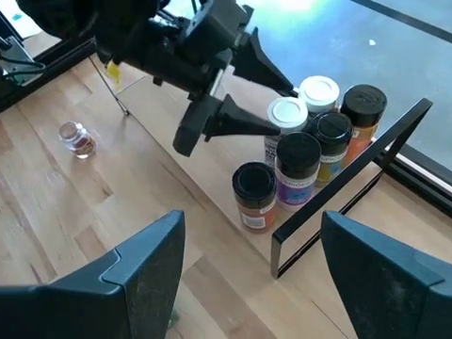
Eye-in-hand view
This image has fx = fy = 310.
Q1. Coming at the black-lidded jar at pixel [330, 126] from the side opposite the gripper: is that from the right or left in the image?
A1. right

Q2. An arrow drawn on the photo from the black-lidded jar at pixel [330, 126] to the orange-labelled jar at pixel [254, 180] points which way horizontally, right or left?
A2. left

